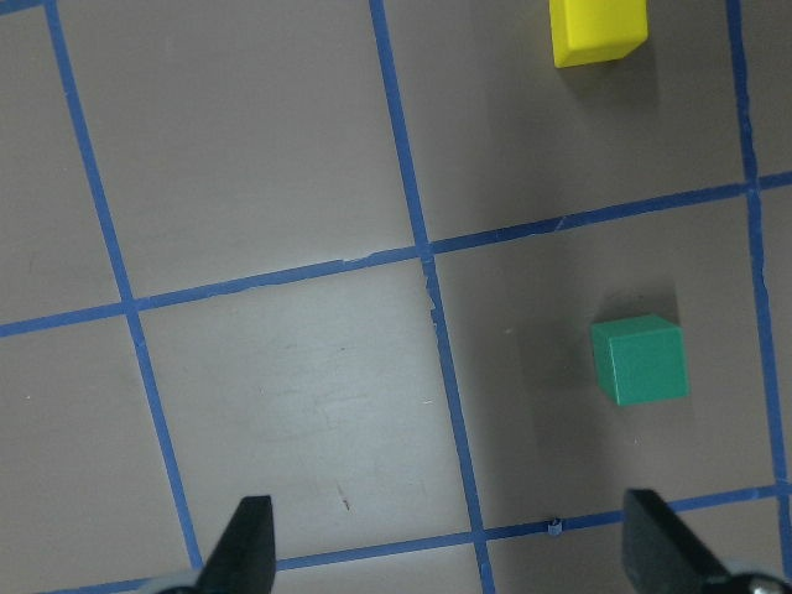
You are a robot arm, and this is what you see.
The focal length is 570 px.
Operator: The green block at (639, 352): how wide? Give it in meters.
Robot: The physical width of the green block at (639, 352) comes out to 0.062 m.
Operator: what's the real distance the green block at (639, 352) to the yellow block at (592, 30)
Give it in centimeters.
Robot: Measured point to point, the green block at (639, 352) and the yellow block at (592, 30) are 21.1 cm apart.
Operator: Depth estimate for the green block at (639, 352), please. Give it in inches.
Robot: Seen from the camera, the green block at (639, 352) lies at a depth of 15.3 in.
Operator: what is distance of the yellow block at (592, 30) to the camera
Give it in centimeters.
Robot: In camera coordinates, the yellow block at (592, 30) has a depth of 35.8 cm.
